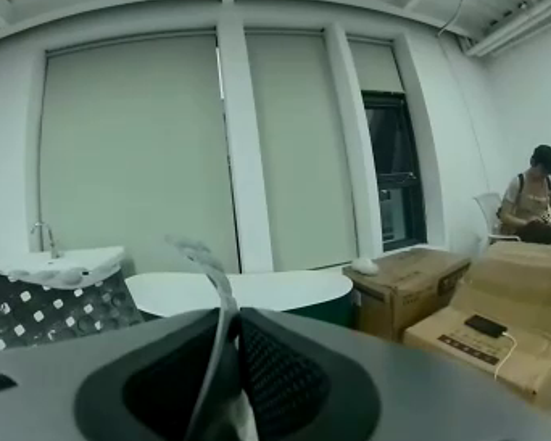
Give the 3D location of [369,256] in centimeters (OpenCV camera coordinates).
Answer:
(77.4, 30.3, 200.4)

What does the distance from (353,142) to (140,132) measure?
171.0 centimetres

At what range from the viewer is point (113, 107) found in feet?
4.895

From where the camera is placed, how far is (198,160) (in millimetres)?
1715

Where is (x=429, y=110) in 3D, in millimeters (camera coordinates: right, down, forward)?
(1528, -1008, 2083)

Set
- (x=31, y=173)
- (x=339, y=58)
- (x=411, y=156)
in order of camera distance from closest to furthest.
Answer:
(x=31, y=173), (x=339, y=58), (x=411, y=156)

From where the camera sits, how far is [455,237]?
2.215 metres

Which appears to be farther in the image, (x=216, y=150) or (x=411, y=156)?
(x=411, y=156)

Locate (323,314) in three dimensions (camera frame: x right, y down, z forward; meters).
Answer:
(0.242, 0.468, 1.209)

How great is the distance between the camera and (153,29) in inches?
58.25

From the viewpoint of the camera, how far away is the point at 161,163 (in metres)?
1.638

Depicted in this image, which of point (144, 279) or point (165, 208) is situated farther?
point (165, 208)

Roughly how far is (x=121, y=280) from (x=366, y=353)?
28.2cm

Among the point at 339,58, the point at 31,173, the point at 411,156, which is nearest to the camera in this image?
the point at 31,173

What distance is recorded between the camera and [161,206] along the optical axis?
5.445 ft

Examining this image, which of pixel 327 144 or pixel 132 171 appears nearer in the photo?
pixel 132 171

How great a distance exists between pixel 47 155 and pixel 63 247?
753mm

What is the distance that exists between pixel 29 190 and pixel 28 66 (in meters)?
1.053

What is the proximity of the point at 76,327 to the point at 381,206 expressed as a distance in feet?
8.126

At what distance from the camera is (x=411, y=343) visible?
3.126 feet

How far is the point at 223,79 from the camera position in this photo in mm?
1609

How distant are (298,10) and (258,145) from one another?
131.8 centimetres

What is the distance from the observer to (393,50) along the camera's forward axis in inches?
85.77
